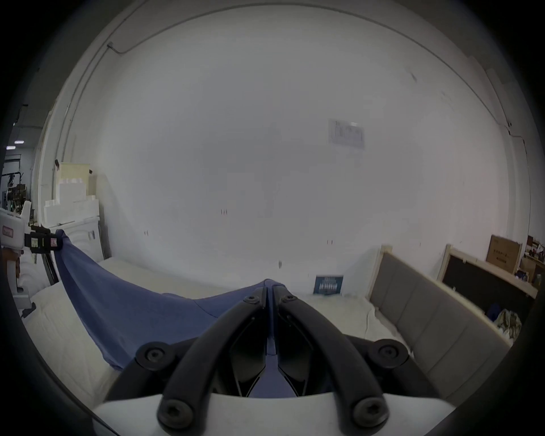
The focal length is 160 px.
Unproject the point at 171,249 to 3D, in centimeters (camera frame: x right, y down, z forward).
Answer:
(-68.7, 21.0, 94.5)

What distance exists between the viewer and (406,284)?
509 millimetres

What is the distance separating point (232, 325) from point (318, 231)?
856 mm

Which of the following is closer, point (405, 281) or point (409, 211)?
point (405, 281)

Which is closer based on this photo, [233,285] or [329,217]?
[329,217]

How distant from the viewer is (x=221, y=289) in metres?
0.91

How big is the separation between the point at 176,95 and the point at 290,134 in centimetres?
89.0

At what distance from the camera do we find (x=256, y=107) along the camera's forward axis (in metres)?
0.79

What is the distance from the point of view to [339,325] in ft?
1.95

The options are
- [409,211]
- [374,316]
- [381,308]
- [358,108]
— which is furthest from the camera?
[409,211]

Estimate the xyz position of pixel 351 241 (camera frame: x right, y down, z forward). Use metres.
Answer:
(0.459, 0.136, 0.869)

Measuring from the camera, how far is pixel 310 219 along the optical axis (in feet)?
2.84

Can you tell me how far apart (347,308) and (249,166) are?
0.94 m

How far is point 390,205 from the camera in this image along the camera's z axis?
822 millimetres

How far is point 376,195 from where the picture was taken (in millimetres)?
821

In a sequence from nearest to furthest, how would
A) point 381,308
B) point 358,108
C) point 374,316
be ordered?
point 374,316 → point 381,308 → point 358,108

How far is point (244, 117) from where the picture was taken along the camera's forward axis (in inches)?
31.68

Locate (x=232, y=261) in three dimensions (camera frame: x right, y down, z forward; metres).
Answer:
(-0.244, 0.255, 0.925)

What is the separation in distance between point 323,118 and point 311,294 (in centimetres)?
104.8

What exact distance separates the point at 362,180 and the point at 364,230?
11.63 inches

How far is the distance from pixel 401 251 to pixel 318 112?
1.04 m

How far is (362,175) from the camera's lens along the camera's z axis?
81.3 centimetres

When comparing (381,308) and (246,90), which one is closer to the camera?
(381,308)
